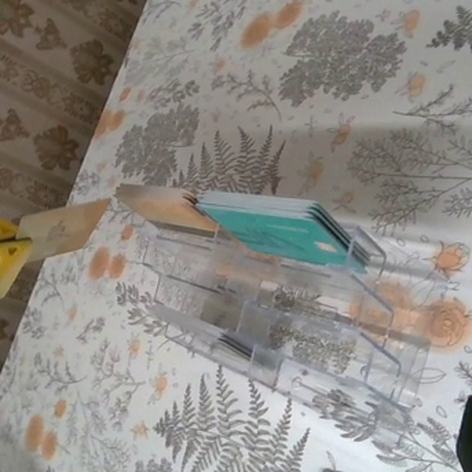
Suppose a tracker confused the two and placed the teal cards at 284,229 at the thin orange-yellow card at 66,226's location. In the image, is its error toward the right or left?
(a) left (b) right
a
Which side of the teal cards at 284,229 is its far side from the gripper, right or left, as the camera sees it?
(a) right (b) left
a
